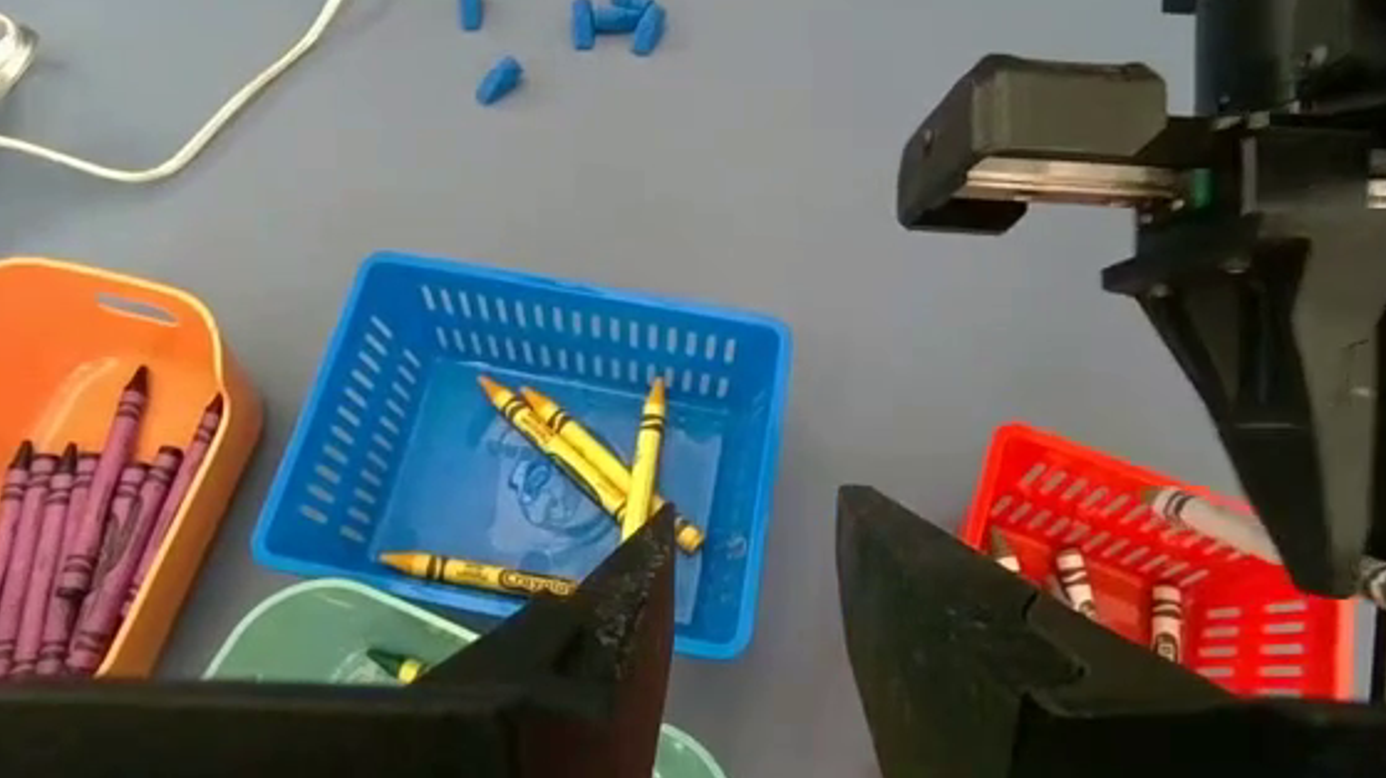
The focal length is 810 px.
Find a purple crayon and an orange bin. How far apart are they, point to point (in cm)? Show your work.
Purple crayon: at (73, 583), depth ≈ 27.2 cm
Orange bin: at (23, 348), depth ≈ 29.1 cm
Difference across the image ≈ 8.8 cm
Depth difference = 29.1 − 27.2 = 1.9 cm
Distance = √(difference across the image² + depth difference²) = √(8.8² + 1.9²) = 9.0 cm
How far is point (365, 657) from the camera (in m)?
0.276
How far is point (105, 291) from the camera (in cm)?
27.9
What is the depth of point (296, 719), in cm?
3.4
